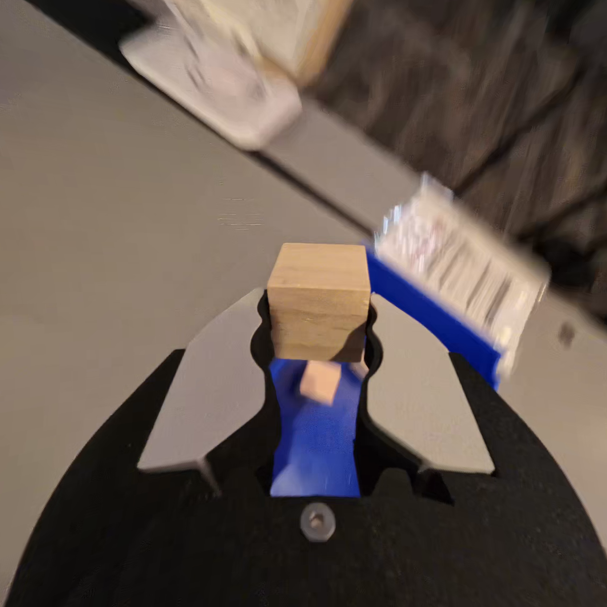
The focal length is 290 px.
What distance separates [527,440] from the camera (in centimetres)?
6.2

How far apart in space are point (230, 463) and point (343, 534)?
2.9cm

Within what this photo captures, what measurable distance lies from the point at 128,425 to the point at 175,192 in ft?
1.307

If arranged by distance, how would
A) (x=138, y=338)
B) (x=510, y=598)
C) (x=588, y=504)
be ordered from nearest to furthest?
(x=510, y=598) → (x=138, y=338) → (x=588, y=504)

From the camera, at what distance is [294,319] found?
0.381ft

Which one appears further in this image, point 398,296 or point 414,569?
point 398,296

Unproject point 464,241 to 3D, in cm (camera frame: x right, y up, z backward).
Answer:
(28.5, 10.8, -50.5)

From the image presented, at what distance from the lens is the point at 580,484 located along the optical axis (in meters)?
0.426

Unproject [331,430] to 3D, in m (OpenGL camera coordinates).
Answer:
(0.035, -0.153, -0.343)

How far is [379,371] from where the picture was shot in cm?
8.2

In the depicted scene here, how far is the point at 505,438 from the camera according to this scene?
0.063 metres

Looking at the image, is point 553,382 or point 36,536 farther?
point 553,382

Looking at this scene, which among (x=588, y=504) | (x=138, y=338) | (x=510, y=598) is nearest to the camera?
(x=510, y=598)

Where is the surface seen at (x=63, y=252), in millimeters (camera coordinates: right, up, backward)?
(-266, 55, -346)

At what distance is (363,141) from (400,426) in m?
0.565

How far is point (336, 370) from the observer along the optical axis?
32.8 cm

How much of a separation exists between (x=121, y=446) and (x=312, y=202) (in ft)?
1.426

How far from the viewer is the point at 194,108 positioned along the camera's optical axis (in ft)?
1.488

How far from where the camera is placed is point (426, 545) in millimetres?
43

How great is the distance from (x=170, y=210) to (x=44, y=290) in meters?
0.163

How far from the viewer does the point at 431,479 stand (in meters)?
0.058

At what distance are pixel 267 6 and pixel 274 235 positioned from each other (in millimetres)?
228

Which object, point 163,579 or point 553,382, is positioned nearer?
point 163,579
